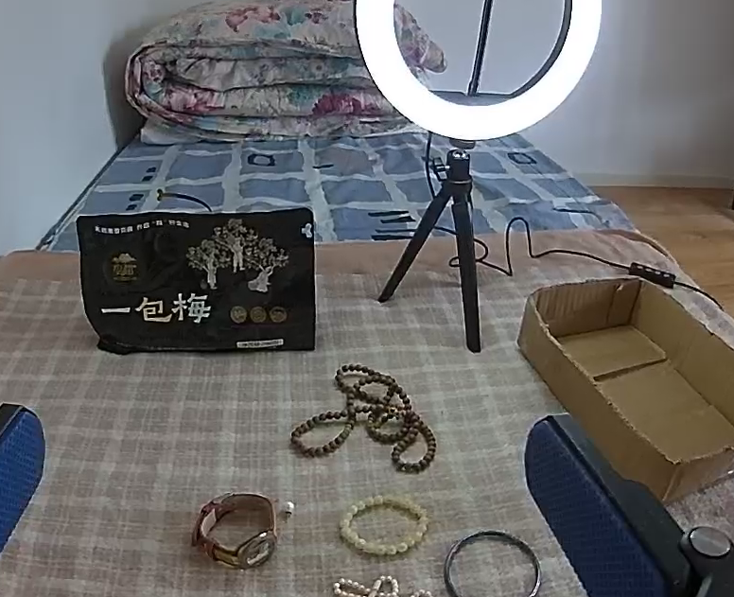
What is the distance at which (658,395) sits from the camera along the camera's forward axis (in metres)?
0.53

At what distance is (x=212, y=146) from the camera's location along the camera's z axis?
1276mm

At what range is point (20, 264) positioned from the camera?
0.68 meters

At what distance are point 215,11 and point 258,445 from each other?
107.9 centimetres

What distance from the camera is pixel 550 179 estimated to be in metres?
1.15

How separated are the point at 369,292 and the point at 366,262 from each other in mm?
75

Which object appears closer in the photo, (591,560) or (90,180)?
(591,560)

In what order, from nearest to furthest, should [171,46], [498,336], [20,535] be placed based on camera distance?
[20,535] → [498,336] → [171,46]

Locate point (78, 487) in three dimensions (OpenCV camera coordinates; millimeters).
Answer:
(-223, 157, 408)

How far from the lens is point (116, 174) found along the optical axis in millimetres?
1119

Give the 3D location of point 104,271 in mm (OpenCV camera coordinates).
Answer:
(-257, -25, 532)

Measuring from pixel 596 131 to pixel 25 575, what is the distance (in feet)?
6.91

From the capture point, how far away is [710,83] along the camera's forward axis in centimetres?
189.3

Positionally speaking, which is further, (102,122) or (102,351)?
(102,122)

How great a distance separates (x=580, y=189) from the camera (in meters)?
1.10

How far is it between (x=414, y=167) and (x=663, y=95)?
1.36 meters

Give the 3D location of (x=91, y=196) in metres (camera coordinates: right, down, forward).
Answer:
(-0.524, -0.192, 1.013)

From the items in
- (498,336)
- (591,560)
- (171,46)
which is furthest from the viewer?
(171,46)

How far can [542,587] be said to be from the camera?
1.189ft

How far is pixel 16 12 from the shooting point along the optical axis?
683 millimetres

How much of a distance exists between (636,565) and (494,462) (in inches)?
16.14

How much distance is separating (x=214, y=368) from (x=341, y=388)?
12.9 cm

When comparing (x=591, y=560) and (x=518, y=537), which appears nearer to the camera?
(x=591, y=560)
